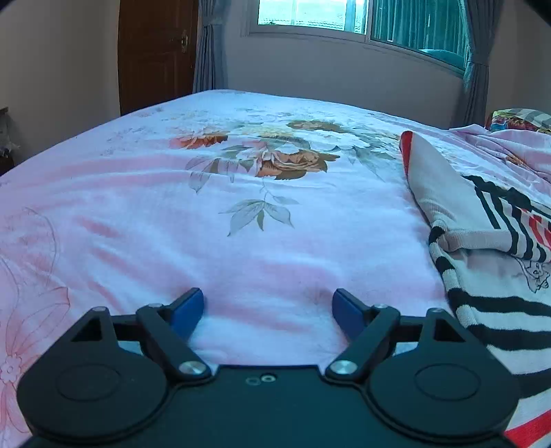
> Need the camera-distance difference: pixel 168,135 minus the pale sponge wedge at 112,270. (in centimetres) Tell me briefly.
I can't see the pale sponge wedge here.
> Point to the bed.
240,224
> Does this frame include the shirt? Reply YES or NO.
YES
